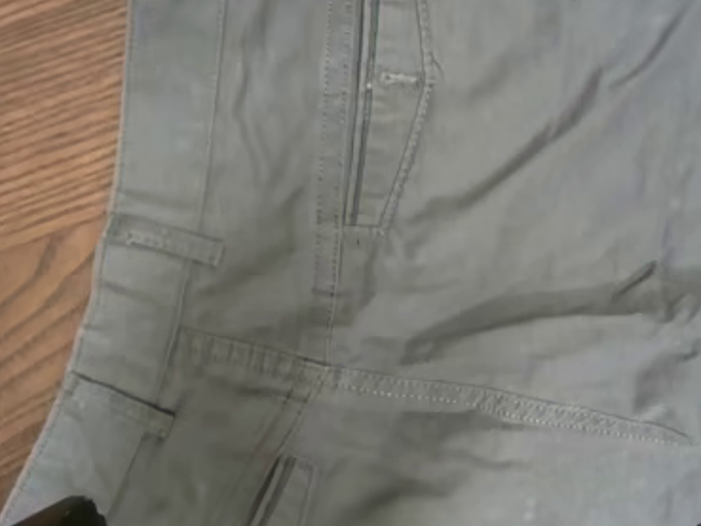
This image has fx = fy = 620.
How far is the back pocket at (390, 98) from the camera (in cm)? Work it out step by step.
Real size: about 3.2 cm
Edge pixels: (357, 96), (427, 101)
Size in the image = sqrt((427 - 357)^2 + (101 - 96)^2) = 70 px
Depth = focal length * real size / size in the image = 620 * 3.2 / 70 = 28.3 cm
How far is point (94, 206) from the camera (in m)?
0.275
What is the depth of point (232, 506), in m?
0.291
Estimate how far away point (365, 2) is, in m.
0.276
